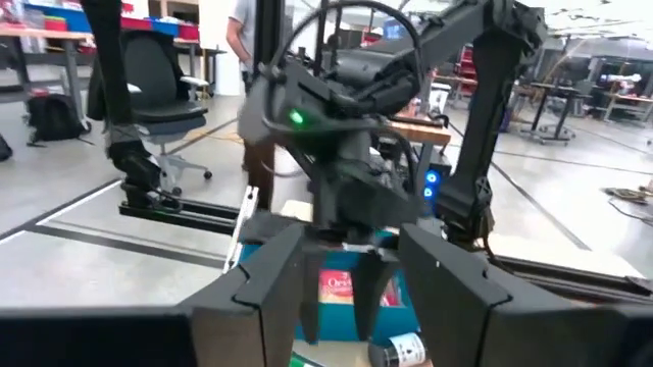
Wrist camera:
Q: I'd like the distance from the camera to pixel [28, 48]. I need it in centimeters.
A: ~319.2 centimeters
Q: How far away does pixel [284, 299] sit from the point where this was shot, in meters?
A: ~0.075 meters
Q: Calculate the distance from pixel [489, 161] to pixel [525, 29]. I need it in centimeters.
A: ~19.0 centimeters
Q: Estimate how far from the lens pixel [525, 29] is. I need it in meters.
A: ~0.410 meters
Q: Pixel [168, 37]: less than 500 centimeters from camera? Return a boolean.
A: True
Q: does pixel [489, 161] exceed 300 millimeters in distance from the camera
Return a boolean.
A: True
